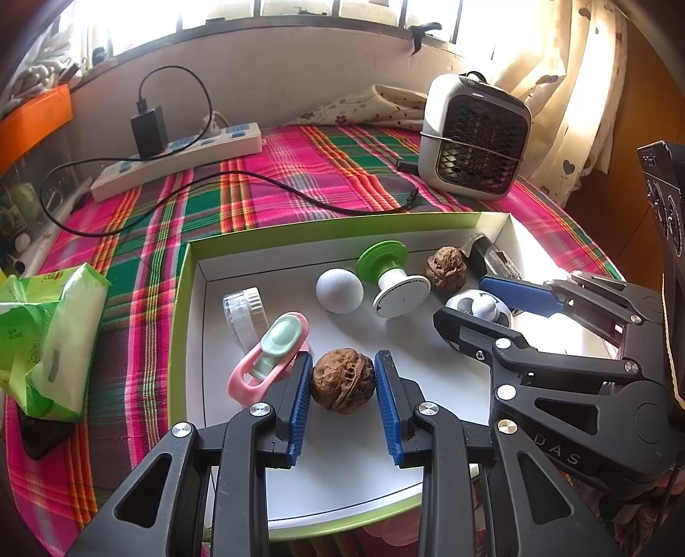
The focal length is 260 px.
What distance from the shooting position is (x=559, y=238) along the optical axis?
0.802 ft

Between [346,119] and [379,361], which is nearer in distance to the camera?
[379,361]

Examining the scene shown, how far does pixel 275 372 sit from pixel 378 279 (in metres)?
0.074

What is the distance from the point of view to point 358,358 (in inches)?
4.39

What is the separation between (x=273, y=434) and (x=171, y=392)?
0.045 metres

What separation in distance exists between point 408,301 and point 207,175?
255 mm

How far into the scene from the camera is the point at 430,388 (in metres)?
0.126

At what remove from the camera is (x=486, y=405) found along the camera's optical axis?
0.394 ft

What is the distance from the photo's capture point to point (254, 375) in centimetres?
10.3

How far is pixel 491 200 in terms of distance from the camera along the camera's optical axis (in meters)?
0.259

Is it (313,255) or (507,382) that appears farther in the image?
(313,255)

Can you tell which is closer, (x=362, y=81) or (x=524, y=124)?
(x=524, y=124)

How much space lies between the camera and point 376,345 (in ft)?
0.460

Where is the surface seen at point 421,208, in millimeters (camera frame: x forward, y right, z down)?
(230, 74, -77)

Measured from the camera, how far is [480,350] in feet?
0.348

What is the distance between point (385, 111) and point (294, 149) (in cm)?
20.7

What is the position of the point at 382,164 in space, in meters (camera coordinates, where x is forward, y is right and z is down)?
(0.293, 0.049, -0.154)

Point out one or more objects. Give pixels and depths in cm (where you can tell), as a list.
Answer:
- brown walnut (342, 379): 10.2 cm
- white ball (339, 290): 13.7 cm
- clear round case (244, 309)
- green tissue pack (47, 339)
- power strip (207, 151): 26.4 cm
- green-rimmed white box (184, 300): 11.4 cm
